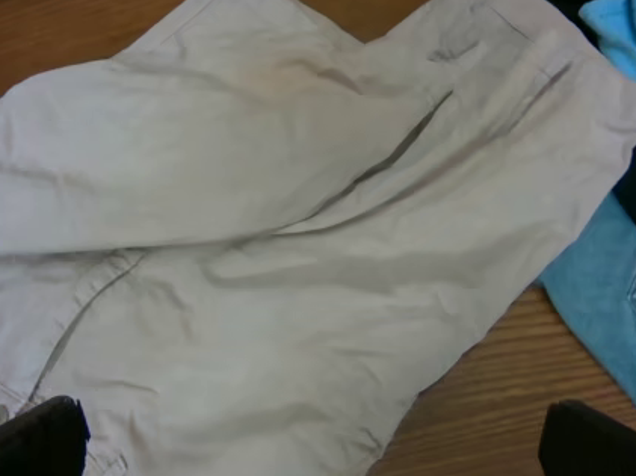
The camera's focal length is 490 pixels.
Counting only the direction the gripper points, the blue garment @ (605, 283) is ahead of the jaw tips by 23 centimeters.
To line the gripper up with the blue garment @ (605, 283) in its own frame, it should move 20 centimeters to the right and 10 centimeters down.
